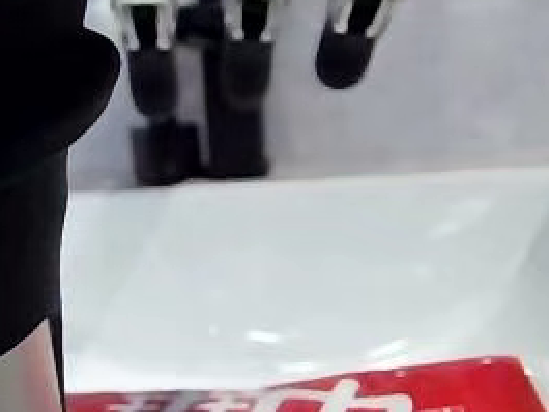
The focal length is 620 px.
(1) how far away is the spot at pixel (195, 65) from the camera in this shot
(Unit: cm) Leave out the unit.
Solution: 46.8
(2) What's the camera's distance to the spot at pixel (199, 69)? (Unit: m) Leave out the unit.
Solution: 0.470
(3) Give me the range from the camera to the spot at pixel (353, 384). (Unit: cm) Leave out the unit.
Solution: 13.7
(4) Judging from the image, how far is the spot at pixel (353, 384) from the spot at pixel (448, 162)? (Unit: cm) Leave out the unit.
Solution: 40.2
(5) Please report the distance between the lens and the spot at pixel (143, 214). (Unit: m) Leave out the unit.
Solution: 0.467
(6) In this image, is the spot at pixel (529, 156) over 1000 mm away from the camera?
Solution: no
